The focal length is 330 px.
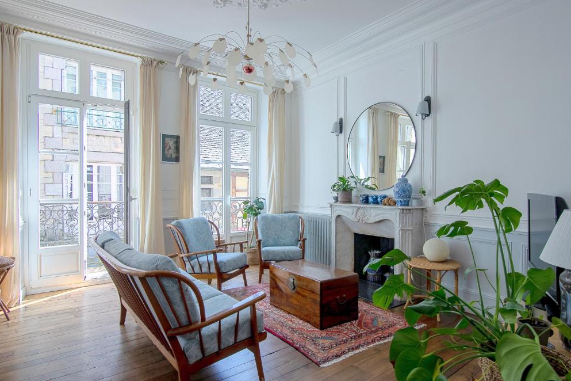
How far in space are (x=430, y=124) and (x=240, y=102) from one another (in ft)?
10.8

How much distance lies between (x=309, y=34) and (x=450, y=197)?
107 inches

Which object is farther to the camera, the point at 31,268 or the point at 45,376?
the point at 31,268

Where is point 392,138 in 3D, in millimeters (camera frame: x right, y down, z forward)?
(1362, -654, 4209)

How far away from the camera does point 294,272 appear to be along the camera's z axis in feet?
10.4

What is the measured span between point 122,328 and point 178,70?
3.54 meters

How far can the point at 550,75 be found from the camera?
9.52 ft

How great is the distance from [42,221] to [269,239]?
2.81 m

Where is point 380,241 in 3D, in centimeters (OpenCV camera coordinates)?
(136, 72, 469)

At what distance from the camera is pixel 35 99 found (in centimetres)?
397

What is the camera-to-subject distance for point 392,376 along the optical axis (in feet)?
7.27

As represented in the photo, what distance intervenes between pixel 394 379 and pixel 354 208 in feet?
7.97

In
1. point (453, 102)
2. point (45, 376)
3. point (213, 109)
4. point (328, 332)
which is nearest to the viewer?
point (45, 376)

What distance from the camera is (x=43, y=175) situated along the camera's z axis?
13.2ft

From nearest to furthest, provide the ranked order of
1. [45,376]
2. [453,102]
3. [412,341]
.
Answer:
[412,341], [45,376], [453,102]

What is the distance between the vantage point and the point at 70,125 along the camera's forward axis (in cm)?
420

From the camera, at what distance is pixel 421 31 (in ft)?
12.7

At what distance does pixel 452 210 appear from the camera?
357 centimetres

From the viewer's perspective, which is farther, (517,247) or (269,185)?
(269,185)

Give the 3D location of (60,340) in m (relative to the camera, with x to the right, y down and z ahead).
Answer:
(-1.88, 1.25, 2.77)

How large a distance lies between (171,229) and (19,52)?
257 centimetres

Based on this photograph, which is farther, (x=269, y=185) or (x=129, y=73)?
(x=269, y=185)

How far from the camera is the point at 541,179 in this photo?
2.93m
